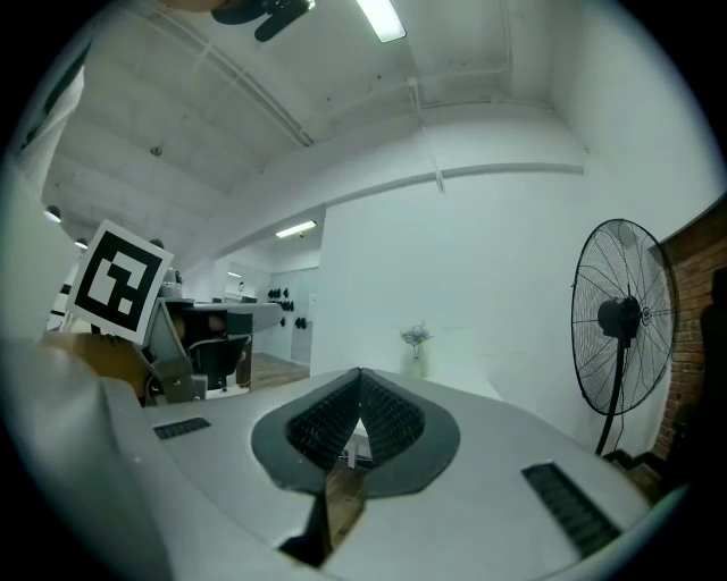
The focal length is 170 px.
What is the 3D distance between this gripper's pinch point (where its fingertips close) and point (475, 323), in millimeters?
958

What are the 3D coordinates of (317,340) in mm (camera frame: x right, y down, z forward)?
(-354, 400, 1243)

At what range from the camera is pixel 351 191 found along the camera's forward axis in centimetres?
125.8

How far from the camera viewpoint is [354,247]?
122.3 cm

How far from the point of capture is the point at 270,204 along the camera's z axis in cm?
171.5

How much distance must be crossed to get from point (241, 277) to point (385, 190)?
3566mm

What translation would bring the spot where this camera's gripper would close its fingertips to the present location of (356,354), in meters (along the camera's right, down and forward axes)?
(-0.048, 0.388, 0.988)

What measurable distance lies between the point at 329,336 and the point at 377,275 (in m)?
0.555

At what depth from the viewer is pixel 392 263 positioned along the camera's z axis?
108.5cm

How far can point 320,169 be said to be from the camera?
1465mm

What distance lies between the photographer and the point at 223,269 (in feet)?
9.603

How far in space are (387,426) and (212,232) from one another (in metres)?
3.836

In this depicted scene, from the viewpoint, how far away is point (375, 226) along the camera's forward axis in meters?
1.177

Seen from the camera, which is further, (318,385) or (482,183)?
(482,183)

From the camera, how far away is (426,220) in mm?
1027

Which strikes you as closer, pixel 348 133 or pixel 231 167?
pixel 348 133

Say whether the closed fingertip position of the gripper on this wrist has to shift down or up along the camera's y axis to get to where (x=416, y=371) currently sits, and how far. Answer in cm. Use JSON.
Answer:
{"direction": "down", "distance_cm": 39.4}

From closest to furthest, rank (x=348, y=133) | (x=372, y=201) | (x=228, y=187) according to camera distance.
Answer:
(x=372, y=201) < (x=348, y=133) < (x=228, y=187)

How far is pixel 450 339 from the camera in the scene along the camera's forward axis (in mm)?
874

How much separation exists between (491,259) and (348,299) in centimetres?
93.0

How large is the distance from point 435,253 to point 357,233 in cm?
57.8

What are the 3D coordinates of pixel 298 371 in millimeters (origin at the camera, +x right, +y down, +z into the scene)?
(-1159, 1465, 2732)

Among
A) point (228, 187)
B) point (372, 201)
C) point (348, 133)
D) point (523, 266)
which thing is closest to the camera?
point (523, 266)

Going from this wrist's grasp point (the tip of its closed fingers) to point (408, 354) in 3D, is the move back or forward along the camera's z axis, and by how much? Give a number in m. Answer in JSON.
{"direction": "forward", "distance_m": 0.851}

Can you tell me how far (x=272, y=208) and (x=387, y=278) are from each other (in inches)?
61.80

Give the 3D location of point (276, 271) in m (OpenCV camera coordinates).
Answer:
(-1.902, -0.357, 3.482)

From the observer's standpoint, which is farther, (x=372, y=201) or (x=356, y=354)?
(x=372, y=201)
